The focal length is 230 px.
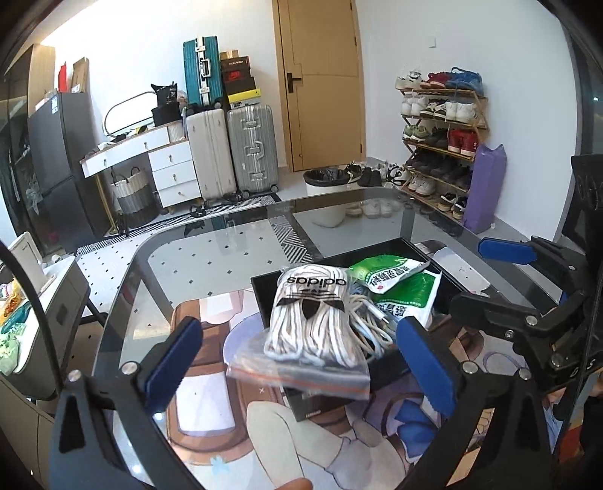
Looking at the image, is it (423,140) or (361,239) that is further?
(423,140)

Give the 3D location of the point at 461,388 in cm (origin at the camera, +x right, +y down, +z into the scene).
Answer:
(5.7, 4.9, 5.6)

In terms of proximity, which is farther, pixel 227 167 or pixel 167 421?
pixel 227 167

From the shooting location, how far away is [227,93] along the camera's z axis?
1425 mm

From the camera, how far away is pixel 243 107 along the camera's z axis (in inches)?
57.75

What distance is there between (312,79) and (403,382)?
2.472 meters

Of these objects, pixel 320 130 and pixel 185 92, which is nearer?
pixel 185 92

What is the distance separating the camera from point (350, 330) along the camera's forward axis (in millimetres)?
139

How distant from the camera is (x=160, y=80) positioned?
1327 mm

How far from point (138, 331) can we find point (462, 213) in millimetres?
1677

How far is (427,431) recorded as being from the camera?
13.1 cm

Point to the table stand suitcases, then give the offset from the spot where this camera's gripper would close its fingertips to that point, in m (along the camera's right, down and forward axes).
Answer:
[253,151], offset (-0.360, -0.790, 1.493)

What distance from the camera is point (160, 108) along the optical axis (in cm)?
124.3

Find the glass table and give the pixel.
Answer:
[211,264]

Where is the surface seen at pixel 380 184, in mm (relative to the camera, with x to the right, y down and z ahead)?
(667, -554, 1808)

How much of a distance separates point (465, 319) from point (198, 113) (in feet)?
6.009

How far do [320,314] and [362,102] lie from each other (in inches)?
105.45

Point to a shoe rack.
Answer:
[441,124]

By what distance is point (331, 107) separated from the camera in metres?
2.070

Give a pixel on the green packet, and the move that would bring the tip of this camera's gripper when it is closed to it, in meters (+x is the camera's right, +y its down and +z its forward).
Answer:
[388, 271], offset (0.081, -0.015, 0.070)

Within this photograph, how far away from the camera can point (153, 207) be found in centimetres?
167.7
